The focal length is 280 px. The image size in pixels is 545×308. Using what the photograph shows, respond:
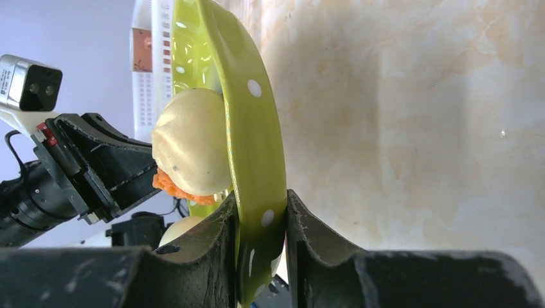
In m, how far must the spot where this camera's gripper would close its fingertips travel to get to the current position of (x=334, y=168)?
0.086

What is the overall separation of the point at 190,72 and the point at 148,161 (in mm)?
90

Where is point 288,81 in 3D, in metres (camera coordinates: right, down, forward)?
(0.015, -0.072, 0.269)

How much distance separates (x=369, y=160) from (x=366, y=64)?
65 mm

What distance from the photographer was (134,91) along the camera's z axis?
0.598 meters

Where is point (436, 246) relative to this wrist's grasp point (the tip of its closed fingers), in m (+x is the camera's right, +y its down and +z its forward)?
(0.093, 0.029, 0.000)

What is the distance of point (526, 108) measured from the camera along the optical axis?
0.114 metres

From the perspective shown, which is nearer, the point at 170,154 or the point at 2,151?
the point at 170,154

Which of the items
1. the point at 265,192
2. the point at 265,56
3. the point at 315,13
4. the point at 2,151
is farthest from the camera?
the point at 2,151

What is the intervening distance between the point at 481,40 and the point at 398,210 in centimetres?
9.8

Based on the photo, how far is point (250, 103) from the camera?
0.115m

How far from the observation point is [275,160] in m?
0.119

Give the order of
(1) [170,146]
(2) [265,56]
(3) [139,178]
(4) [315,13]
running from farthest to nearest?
(2) [265,56] > (3) [139,178] > (4) [315,13] > (1) [170,146]

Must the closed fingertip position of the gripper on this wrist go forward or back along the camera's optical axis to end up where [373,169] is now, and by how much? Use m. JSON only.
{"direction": "forward", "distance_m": 0.035}

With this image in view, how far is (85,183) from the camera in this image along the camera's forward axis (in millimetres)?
238

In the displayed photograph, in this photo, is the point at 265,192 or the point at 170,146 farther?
the point at 170,146

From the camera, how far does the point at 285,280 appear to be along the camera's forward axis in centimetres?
28.5

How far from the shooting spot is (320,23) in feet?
0.735

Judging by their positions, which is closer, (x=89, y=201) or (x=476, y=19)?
(x=476, y=19)

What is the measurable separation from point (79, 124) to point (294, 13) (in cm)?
21.3

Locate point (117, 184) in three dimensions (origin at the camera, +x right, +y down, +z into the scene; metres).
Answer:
(-0.139, 0.026, 0.246)

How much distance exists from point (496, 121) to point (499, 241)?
0.054m

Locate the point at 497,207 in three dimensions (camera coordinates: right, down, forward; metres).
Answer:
(0.102, 0.023, 0.124)

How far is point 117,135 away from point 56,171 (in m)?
0.059

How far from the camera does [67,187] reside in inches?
9.00

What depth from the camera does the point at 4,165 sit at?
603 millimetres

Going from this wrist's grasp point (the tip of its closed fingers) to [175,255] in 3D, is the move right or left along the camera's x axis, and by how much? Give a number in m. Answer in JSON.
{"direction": "left", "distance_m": 0.019}
